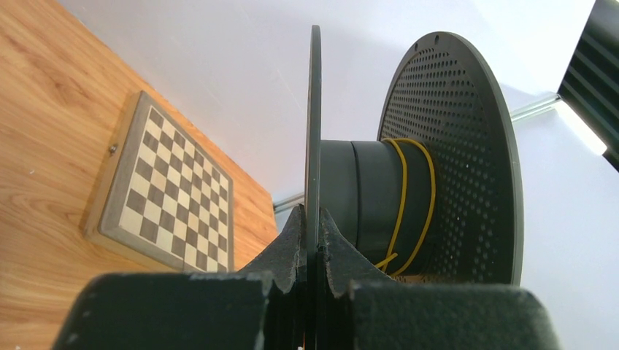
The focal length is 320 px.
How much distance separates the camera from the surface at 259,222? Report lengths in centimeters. 88 cm
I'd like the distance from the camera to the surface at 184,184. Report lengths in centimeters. 55 cm
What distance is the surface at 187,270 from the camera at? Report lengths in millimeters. 492 mm
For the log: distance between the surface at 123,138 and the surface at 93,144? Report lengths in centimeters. 4 cm
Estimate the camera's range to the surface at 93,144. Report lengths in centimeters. 43 cm
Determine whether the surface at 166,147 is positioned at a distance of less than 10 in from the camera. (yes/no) no
